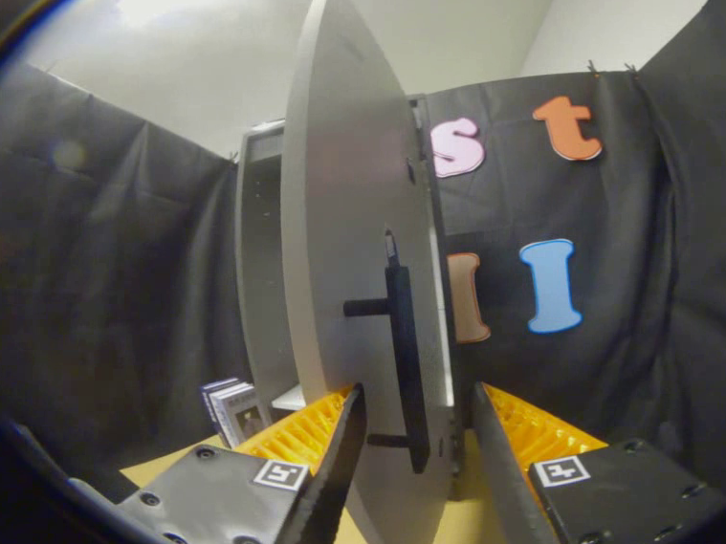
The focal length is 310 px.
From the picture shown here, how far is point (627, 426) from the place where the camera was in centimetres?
62.7

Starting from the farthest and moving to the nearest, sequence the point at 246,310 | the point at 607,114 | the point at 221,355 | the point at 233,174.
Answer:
the point at 233,174 > the point at 221,355 > the point at 607,114 > the point at 246,310

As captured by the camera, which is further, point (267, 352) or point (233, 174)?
point (233, 174)

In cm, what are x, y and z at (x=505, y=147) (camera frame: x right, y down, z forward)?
(43.2, -45.3, 83.8)

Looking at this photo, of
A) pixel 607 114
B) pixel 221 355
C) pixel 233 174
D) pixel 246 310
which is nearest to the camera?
pixel 246 310

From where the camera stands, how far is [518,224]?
2.722 ft

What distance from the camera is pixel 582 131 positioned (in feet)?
2.270

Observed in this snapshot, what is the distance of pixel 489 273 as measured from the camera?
886 mm

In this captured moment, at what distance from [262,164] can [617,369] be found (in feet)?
3.703

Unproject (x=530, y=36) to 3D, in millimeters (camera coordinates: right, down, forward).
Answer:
(1051, -1919, 1339)

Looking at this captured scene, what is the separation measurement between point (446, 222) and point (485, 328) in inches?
15.83

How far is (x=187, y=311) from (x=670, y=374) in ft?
5.180

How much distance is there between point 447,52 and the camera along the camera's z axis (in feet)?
5.531

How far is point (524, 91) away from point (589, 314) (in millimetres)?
870

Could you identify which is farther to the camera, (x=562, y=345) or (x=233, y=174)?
(x=233, y=174)

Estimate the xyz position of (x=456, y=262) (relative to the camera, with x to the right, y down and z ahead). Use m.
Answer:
(0.280, -0.033, 0.912)

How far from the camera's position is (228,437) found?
776 millimetres

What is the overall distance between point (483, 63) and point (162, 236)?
2.463 meters

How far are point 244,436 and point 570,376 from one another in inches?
39.85

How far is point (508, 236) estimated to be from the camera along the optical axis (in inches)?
33.44

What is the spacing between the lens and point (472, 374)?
0.925 meters

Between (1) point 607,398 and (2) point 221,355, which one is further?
(2) point 221,355

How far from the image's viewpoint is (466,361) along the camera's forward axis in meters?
0.933
